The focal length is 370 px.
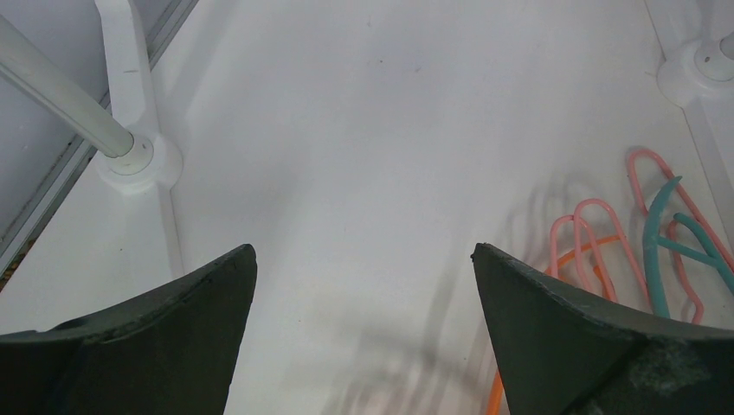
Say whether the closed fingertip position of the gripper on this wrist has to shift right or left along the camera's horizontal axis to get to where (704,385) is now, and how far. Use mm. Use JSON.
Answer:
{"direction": "right", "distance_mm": 49}

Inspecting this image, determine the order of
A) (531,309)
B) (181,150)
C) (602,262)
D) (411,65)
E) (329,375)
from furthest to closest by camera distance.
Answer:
(411,65), (181,150), (602,262), (329,375), (531,309)

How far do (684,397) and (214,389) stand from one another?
0.359ft

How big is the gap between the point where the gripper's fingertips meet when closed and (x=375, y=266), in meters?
0.147

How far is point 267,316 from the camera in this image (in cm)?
28.3

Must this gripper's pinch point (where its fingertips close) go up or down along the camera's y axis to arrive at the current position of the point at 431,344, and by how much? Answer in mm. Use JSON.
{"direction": "down", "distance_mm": 83}

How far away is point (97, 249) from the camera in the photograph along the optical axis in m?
0.303

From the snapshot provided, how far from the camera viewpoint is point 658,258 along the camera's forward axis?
28.0 centimetres

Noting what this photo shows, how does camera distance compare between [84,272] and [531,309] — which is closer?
[531,309]

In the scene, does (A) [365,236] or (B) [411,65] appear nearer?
(A) [365,236]

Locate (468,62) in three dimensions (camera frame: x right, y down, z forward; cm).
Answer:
(9.5, -13.9, 35.1)

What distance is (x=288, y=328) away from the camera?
0.920 ft

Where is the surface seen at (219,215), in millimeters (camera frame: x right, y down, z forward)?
(-124, 6, 309)

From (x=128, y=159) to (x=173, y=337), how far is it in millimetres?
249

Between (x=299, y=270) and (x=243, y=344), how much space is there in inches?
2.67

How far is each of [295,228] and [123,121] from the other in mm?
174

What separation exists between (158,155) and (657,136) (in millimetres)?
425

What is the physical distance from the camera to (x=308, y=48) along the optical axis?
0.360 m

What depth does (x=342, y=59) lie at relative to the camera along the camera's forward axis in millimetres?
355

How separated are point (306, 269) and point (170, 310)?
0.211 meters

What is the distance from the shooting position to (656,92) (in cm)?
33.9

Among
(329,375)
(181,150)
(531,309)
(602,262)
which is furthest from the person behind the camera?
(181,150)

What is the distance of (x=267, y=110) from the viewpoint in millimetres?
339

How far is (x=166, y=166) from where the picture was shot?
0.299m

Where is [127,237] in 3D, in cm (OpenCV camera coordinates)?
(-19.9, 2.4, 30.5)

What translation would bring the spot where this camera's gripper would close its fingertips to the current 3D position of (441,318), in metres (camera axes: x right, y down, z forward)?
(0.056, 0.065, 0.132)

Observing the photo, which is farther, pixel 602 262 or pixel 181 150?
pixel 181 150
